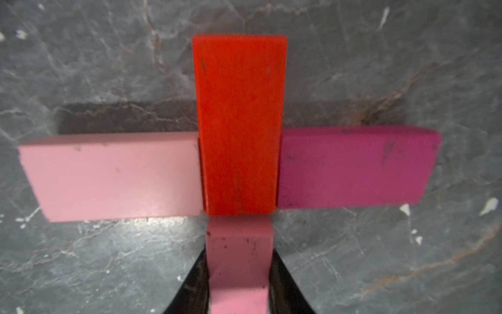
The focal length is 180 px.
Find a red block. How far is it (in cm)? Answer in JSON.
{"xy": [239, 64], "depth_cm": 5.2}
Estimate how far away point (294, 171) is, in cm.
6.6
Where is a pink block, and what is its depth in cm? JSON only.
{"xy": [96, 177], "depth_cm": 6.2}
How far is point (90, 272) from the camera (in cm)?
9.6
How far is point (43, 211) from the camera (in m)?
0.07
